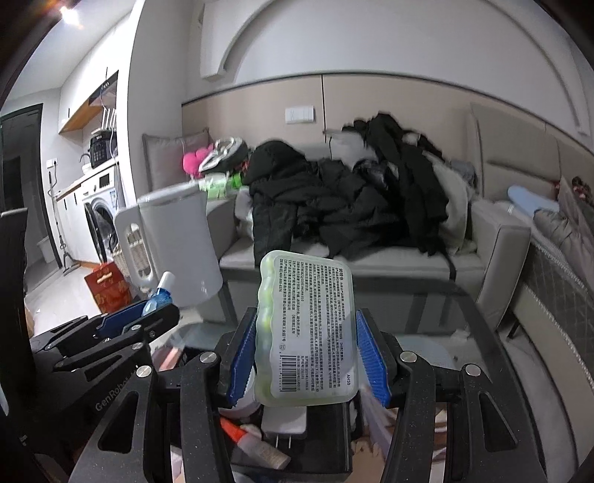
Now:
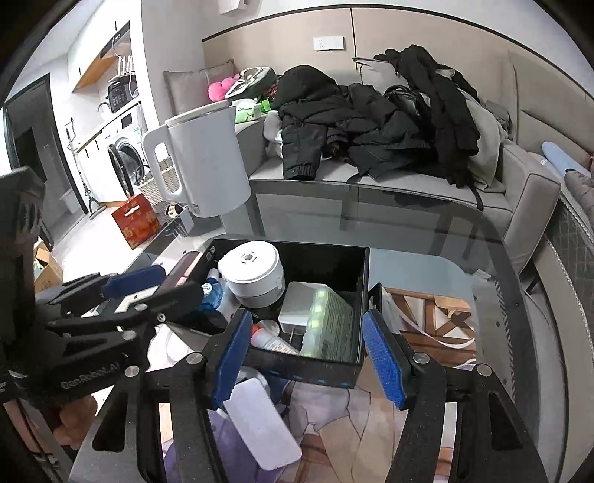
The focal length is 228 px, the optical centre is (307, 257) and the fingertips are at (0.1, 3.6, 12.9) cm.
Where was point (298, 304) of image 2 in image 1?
[278, 420]
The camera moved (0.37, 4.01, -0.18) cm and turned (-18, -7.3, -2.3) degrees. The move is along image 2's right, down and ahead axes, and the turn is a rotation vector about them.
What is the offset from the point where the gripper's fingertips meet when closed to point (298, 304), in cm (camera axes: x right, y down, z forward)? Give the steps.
Same point in image 1: (278, 420)
Lens distortion: too large to triangulate
Estimated depth ≈ 23.0 cm
Right of the camera = (x − centre x) × depth / focal length = (298 − 307) × 23.0 / 228 = -0.9 cm
Down from the camera = (y − centre y) × depth / focal length = (304 − 257) × 23.0 / 228 = 4.7 cm
Offset = (right, down, depth) − fingertips = (-0.9, 4.7, 23.0) − (0.1, 3.6, 12.9) = (-1.0, 1.1, 10.1) cm
Is that point where the fingertips would close? no
